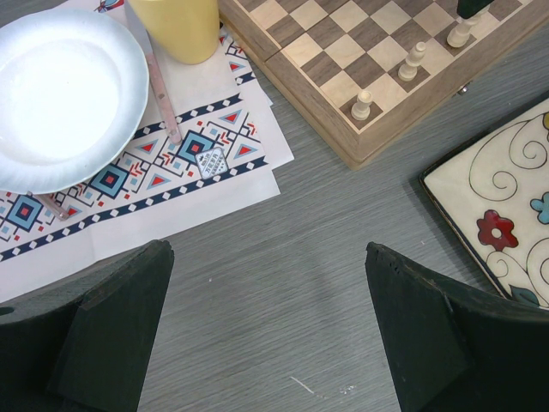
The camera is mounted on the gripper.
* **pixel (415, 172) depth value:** 33.0 cm.
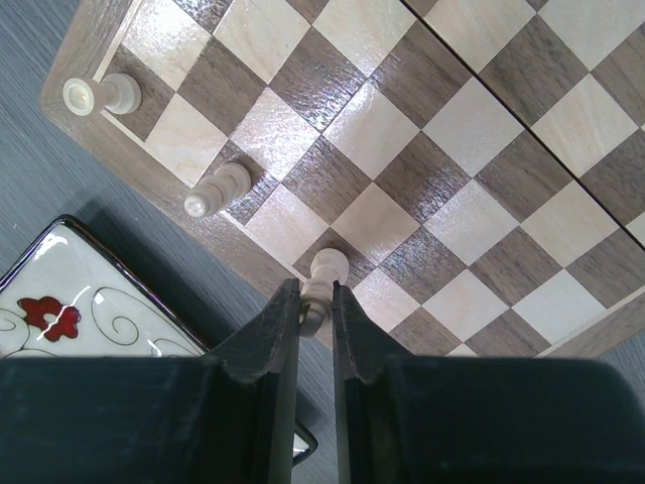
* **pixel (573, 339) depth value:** 19.1 cm.
